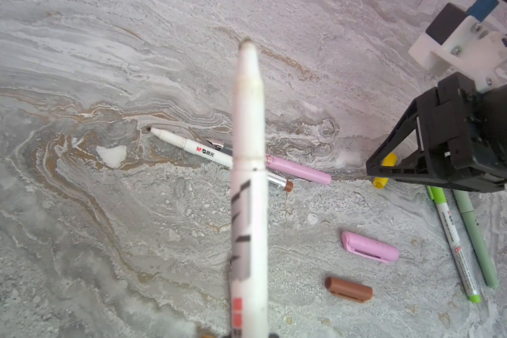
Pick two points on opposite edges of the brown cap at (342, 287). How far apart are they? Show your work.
Actual size ≈ 4.6 cm
Endpoints: (324, 283), (373, 296)
Size in the image = √((373 - 324)² + (296 - 283)²) = 51 px
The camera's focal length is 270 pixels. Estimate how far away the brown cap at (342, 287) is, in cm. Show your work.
Distance = focal length · actual size / size in the image = 270 · 4.6 / 51 = 24.4 cm
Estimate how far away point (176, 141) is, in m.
0.224
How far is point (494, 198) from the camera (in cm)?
35.1
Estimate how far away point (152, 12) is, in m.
0.261
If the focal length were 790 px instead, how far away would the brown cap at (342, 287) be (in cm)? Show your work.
Distance = focal length · actual size / size in the image = 790 · 4.6 / 51 = 71.3 cm
